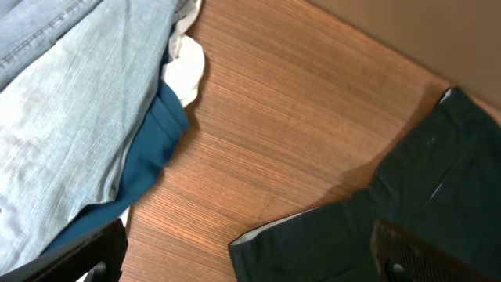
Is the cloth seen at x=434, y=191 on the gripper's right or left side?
Right, no doubt.
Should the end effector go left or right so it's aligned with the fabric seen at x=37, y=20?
Left, judging by the image.
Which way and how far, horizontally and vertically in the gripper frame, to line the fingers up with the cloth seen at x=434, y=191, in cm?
Go 28cm to the right and 16cm down.
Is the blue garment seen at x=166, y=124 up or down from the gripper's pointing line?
Move down.
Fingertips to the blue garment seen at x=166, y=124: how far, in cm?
It measures 23cm.
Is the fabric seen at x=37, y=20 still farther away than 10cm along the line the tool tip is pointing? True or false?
True
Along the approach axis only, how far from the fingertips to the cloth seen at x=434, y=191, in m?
It's 0.24m.
